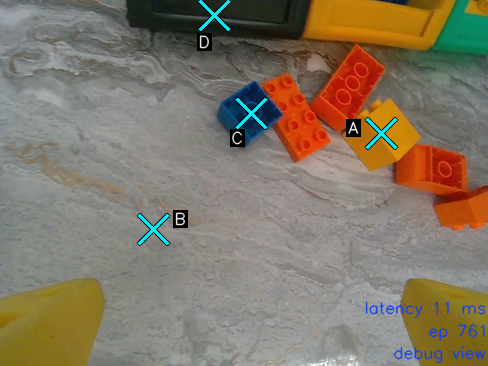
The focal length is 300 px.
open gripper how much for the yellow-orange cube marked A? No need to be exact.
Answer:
0.04 meters
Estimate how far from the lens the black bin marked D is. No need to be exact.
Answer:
0.20 meters
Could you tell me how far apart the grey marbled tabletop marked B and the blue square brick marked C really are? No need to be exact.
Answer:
0.10 meters
